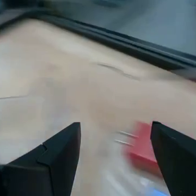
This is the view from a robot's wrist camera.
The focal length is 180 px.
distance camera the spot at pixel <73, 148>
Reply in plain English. I'd estimate 3.4 in.
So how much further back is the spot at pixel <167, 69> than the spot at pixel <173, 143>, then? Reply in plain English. It's 8.6 in deeper.
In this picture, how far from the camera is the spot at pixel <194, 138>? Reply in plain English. Depth: 8.2 in.
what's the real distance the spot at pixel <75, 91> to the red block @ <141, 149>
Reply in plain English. roughly 6.6 in
